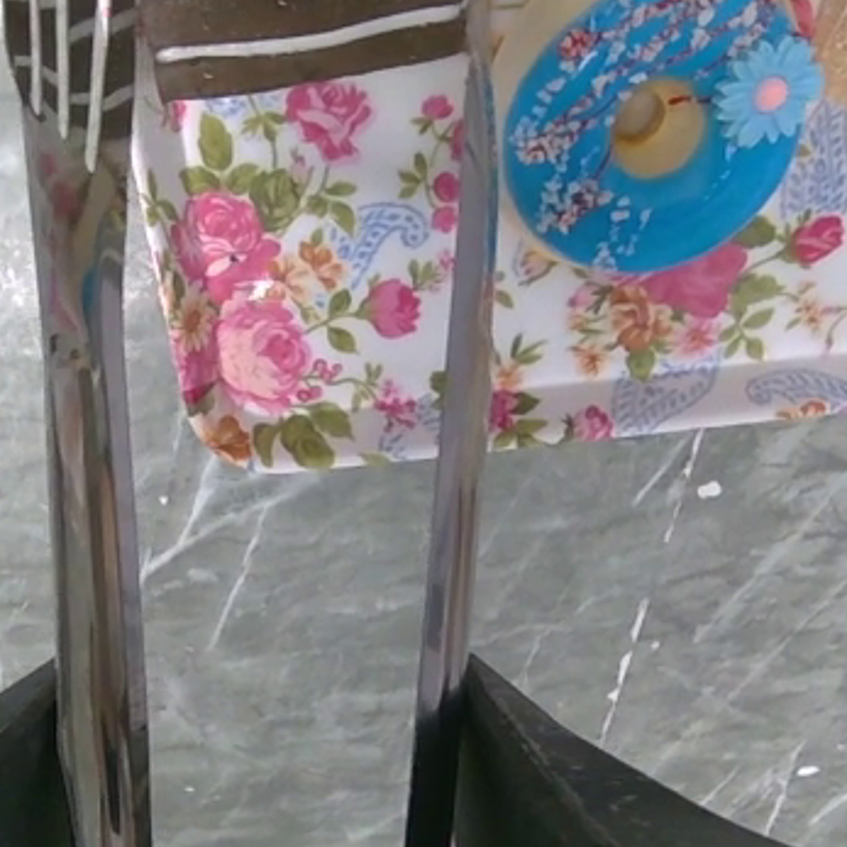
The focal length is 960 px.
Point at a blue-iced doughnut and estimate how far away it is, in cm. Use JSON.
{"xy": [655, 115], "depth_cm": 19.7}
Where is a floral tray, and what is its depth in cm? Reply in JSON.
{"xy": [303, 203], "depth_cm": 23.5}
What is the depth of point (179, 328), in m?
0.24
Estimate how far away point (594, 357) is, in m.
0.26
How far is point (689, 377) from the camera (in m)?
0.26
